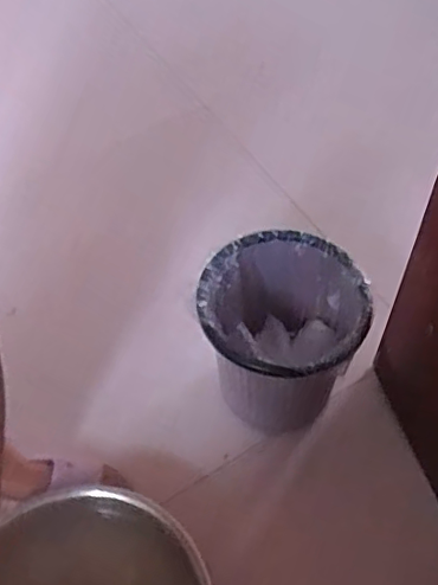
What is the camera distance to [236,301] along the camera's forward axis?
1019 millimetres

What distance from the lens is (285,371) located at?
91.4 cm

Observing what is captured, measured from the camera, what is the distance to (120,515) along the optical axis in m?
0.978

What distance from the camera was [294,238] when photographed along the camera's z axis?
1.054 metres

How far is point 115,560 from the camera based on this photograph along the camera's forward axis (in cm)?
94.9

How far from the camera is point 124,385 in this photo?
1403 mm

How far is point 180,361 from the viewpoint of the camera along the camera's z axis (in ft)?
4.300

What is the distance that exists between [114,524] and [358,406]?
453 mm

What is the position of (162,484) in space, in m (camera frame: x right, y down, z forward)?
(-0.089, 0.317, 1.071)

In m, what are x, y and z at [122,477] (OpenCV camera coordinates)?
(-0.154, 0.304, 1.075)

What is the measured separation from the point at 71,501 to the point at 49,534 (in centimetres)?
5.4

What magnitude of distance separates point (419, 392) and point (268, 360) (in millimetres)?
318

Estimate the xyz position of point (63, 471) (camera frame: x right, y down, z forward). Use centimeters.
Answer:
(-24.5, 29.0, 106.6)

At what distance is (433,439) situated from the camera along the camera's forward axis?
1.059m

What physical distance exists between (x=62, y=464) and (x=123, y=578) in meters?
0.218

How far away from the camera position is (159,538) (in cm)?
96.5

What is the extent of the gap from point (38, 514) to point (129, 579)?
16.1 cm
